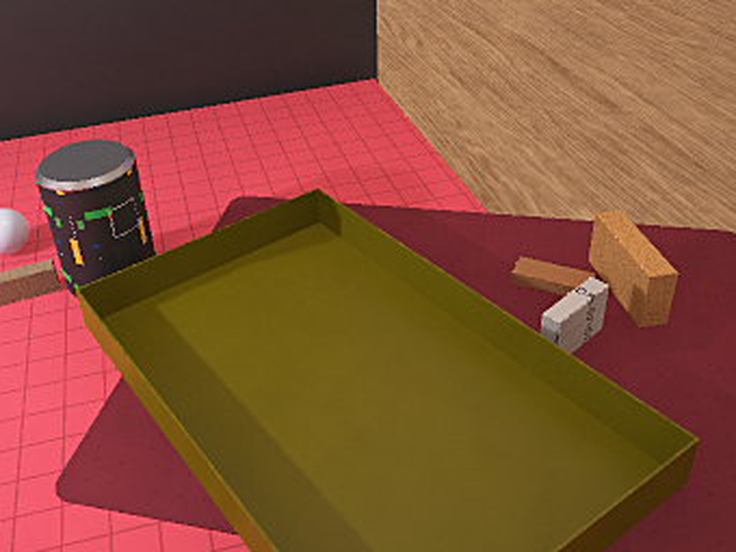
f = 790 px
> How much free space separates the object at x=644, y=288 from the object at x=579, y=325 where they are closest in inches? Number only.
1
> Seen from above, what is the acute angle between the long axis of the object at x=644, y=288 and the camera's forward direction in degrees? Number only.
10
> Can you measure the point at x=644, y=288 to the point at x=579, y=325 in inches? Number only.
2
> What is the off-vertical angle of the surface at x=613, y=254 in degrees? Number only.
1
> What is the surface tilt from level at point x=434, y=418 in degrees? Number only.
0
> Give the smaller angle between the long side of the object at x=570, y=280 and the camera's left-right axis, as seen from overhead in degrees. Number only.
25
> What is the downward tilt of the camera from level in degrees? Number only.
37
